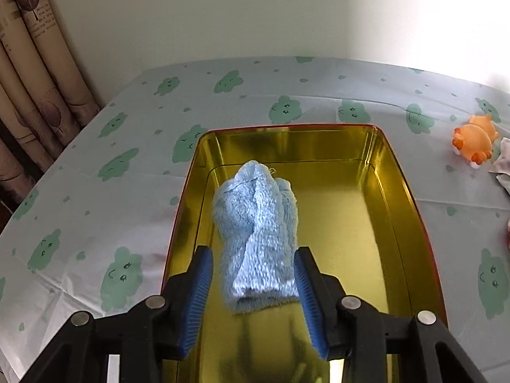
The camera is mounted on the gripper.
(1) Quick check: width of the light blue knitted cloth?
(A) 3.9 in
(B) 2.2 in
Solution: B
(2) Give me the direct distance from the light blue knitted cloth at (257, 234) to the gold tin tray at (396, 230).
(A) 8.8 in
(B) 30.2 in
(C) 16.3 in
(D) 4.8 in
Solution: D
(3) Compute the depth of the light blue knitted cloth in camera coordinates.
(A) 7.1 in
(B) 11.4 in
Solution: A
